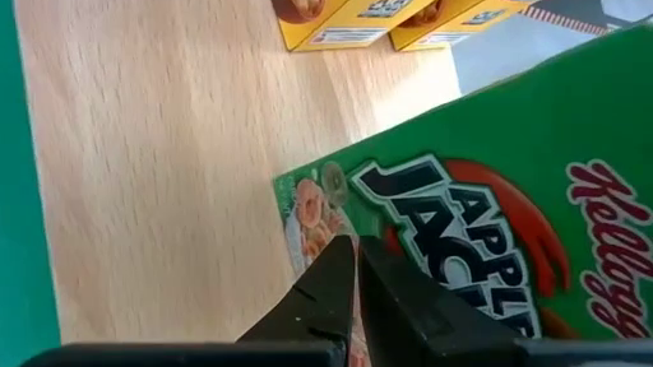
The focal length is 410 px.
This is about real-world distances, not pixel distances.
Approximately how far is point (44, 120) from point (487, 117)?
118mm

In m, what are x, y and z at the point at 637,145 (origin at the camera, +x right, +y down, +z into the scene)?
(0.048, -0.006, 0.064)

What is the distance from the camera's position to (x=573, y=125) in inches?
2.76

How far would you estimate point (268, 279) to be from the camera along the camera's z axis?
5.81 inches

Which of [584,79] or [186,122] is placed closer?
[584,79]

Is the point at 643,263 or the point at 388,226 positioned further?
the point at 388,226

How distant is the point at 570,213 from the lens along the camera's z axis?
0.072m

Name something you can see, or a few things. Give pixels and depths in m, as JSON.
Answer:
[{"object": "green box", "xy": [518, 227], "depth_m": 0.080}]

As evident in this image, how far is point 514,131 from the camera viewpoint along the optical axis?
78 millimetres

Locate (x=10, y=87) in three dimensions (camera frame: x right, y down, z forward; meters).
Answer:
(-0.089, -0.027, 0.115)

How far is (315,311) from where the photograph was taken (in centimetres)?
6.6

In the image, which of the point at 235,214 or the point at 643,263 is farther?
the point at 235,214

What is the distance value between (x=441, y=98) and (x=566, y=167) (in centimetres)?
15.3

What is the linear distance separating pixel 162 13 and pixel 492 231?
0.418ft

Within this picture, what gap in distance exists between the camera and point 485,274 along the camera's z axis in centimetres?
8.8

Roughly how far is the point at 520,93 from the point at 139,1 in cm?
12.5

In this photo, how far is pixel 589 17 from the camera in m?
2.783

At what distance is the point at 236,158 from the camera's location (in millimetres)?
149
